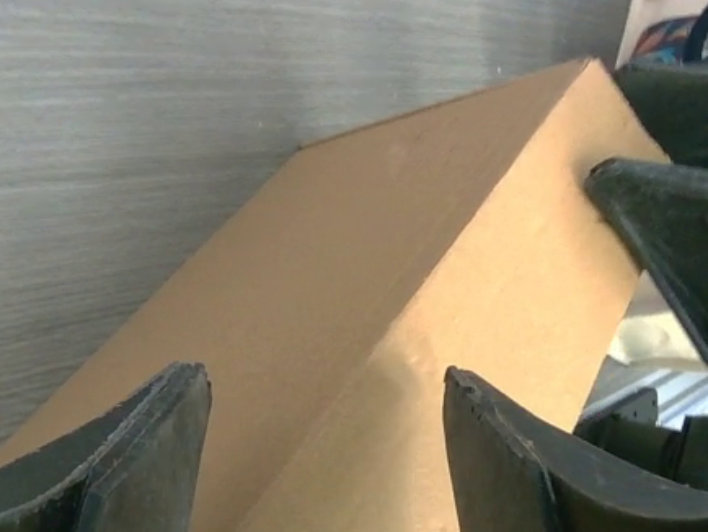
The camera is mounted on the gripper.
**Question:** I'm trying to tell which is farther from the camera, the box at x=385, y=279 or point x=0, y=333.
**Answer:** point x=0, y=333

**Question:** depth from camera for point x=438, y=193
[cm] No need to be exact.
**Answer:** 21

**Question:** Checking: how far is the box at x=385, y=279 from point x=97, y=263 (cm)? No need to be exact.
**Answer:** 17

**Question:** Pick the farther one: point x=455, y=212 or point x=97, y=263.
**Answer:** point x=97, y=263

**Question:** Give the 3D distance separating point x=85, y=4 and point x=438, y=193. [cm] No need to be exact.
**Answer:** 19

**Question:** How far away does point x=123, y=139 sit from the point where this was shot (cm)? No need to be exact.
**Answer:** 30

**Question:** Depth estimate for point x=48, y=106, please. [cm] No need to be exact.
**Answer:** 28

